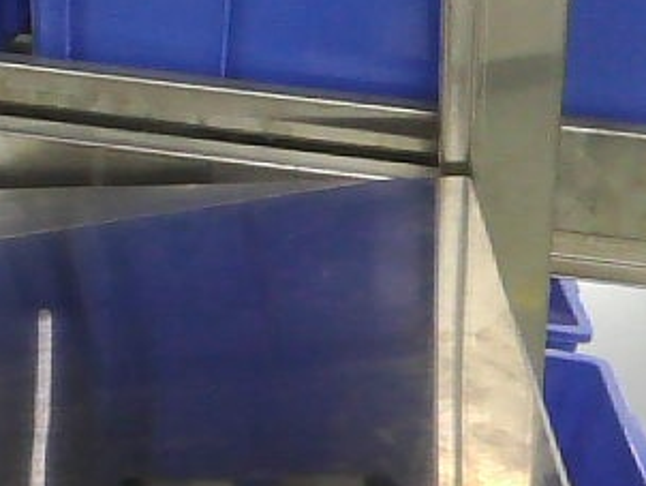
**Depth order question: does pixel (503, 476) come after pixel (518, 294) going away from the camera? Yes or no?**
no

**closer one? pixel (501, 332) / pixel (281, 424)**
pixel (281, 424)

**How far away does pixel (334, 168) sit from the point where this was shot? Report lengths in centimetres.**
61.1 centimetres

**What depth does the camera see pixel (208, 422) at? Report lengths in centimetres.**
36.3 centimetres

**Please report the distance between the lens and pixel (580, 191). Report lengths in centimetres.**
65.9 centimetres

